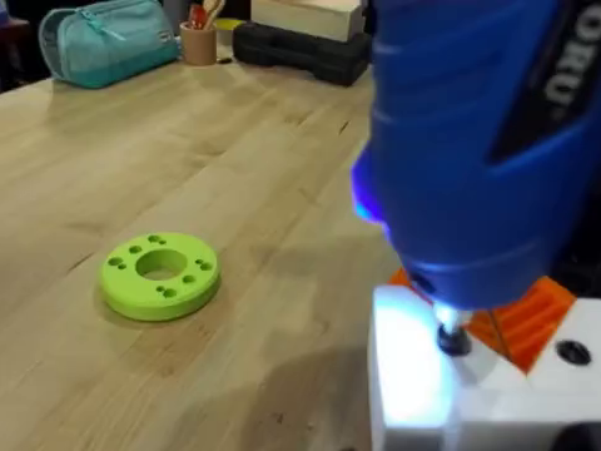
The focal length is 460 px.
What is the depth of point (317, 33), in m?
0.812
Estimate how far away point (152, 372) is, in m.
0.303
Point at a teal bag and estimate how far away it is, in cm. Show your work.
Pixel: (108, 44)
Opposite edges: (42, 54), (173, 33)
Apparent size = √((173 - 42)² + (54 - 33)²) = 133 px
Actual size ≈ 19.9 cm
Distance = focal length · actual size / apparent size = 460 · 19.9 / 133 = 68.8 cm
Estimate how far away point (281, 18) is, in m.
0.816
